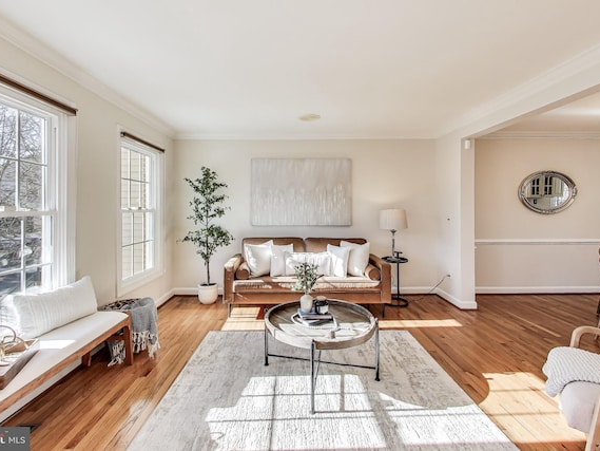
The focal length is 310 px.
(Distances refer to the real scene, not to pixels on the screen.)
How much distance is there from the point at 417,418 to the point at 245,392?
3.80ft

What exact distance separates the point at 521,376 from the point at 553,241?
3.38 metres

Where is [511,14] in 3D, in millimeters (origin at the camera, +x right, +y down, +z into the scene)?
(1280, -1276, 1885)

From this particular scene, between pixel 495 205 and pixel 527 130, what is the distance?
117 centimetres

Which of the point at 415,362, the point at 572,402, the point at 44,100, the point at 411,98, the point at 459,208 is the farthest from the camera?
the point at 459,208

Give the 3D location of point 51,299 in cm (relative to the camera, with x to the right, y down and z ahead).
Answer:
(-176, 52, 213)

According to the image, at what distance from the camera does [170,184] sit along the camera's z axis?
461 centimetres

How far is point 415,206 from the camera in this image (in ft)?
15.9

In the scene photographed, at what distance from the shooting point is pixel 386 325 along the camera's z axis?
3.59 meters

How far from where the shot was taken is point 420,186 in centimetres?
485

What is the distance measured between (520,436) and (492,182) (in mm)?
3920

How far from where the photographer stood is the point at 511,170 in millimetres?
4813

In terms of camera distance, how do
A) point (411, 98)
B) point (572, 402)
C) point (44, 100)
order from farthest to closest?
point (411, 98)
point (44, 100)
point (572, 402)

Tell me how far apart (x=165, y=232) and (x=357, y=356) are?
10.4ft

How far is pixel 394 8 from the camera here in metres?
1.81

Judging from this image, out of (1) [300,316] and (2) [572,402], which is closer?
(2) [572,402]

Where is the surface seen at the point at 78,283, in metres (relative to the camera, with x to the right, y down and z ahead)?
(-1.78, 0.46, 2.42)

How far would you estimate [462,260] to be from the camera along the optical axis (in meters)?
4.21

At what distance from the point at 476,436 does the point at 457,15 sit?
249cm

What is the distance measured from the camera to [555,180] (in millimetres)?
4839

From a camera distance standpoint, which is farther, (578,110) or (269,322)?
(578,110)

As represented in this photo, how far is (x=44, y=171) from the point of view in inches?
94.0

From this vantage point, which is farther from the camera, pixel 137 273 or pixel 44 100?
pixel 137 273
